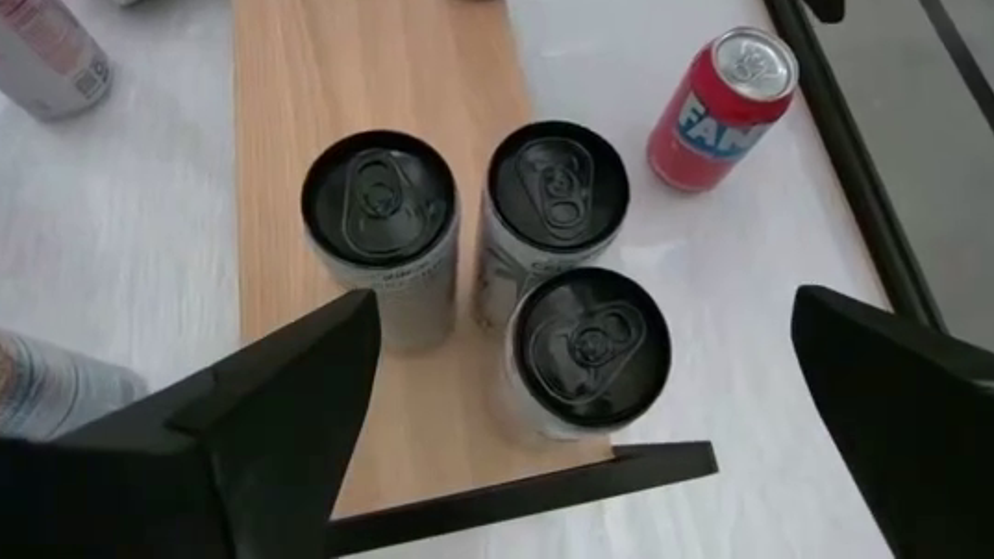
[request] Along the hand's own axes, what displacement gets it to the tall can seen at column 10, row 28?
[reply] left by 31.4 centimetres / up by 4.2 centimetres / forward by 26.7 centimetres
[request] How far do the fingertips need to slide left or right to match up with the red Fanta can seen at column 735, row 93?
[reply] right by 11.0 centimetres
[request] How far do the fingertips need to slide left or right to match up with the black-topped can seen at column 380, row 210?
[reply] left by 6.4 centimetres
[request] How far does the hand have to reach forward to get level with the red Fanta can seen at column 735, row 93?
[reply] 26.2 centimetres
